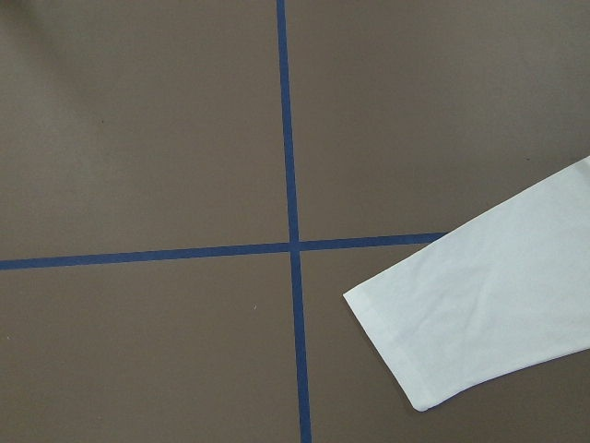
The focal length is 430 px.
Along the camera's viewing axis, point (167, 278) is 437 millimeters out.
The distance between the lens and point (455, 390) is 400 millimeters.
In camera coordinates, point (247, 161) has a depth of 468 millimeters.
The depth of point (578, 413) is 393 millimeters.
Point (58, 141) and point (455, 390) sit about 491 millimeters from each other.
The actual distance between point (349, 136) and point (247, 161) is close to 116 millimeters.
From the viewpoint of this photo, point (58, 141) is 481 millimeters away.
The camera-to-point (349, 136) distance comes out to 473 millimeters.
